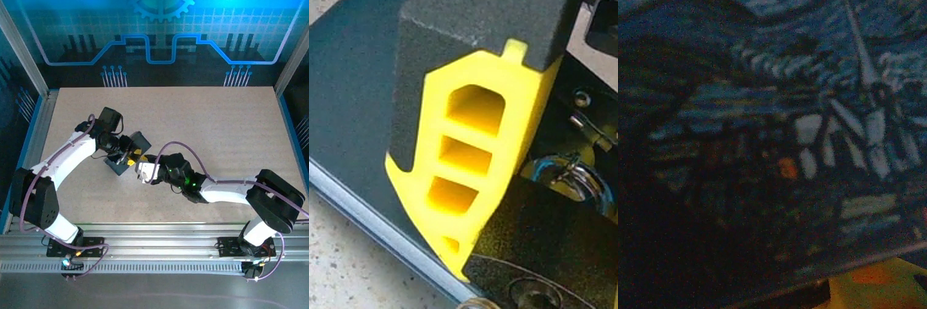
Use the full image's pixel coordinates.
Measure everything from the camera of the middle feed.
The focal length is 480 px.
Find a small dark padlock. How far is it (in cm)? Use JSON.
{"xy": [549, 237], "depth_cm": 9.6}
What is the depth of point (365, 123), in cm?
14.3
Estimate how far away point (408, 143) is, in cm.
9.1
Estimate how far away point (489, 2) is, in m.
0.072
